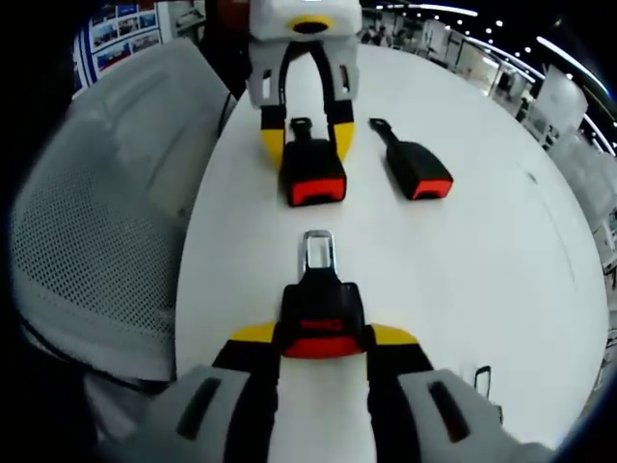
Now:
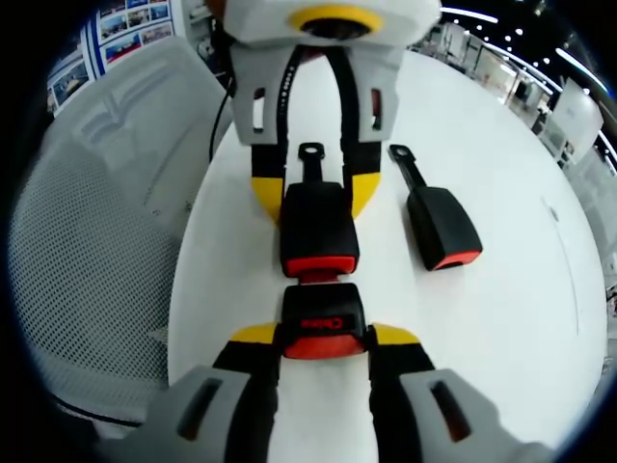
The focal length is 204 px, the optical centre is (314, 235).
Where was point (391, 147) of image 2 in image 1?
[371, 119]
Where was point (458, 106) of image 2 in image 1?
[433, 91]
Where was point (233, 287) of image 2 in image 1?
[244, 220]
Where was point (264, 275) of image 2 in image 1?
[271, 207]
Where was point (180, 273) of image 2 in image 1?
[194, 218]
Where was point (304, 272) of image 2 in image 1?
[305, 196]
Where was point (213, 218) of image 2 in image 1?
[223, 174]
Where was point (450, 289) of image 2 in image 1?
[432, 216]
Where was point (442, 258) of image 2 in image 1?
[417, 184]
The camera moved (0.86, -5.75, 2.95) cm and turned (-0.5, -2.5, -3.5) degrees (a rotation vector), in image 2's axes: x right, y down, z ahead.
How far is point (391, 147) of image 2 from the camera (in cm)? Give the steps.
Match in image 1: (371, 119)
Lens distortion: too large to triangulate
Estimated depth ≈ 21.5 cm
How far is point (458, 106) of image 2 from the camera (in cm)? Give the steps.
Match in image 1: (433, 91)
Lens distortion: too large to triangulate
Estimated depth ≈ 34.6 cm
